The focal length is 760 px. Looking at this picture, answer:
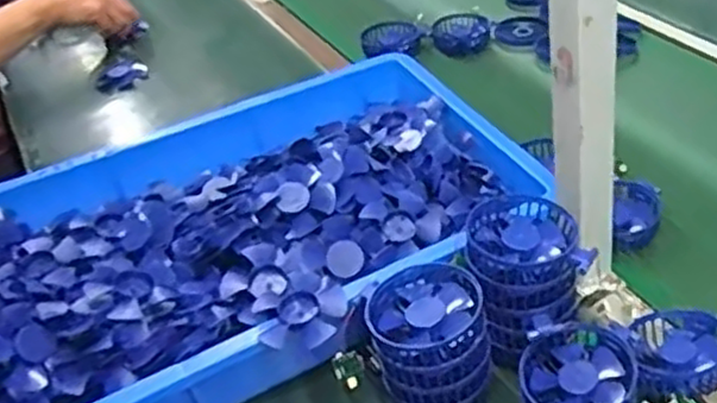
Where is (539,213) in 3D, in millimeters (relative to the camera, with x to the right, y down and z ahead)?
(156, 11, 643)

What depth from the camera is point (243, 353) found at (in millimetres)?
629

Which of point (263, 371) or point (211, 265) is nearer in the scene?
point (263, 371)

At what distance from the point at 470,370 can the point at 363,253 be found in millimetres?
141

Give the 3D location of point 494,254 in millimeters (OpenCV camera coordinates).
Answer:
(109, 43, 604)

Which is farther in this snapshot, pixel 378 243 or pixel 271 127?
pixel 271 127

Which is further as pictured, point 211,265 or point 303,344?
point 211,265

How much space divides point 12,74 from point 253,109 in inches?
21.94

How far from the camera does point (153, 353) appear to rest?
668 mm

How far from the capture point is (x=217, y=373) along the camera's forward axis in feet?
2.072

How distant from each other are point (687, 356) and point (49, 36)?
106.3cm

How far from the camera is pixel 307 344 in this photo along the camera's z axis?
629 millimetres

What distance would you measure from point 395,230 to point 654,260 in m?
0.256

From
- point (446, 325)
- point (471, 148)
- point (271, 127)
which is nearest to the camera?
point (446, 325)

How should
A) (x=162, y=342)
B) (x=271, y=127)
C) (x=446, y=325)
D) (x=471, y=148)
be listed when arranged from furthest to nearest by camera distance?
(x=271, y=127), (x=471, y=148), (x=162, y=342), (x=446, y=325)

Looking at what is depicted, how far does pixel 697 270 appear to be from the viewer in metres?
0.695

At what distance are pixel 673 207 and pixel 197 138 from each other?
0.536 metres

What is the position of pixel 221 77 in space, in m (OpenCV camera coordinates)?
(-0.235, -0.222, 1.430)

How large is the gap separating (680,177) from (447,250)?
29.5cm

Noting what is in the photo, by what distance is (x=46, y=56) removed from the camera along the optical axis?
1.291 m

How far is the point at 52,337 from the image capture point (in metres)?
0.691

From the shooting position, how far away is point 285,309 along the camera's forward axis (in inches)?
25.34

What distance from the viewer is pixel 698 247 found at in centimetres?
71.1
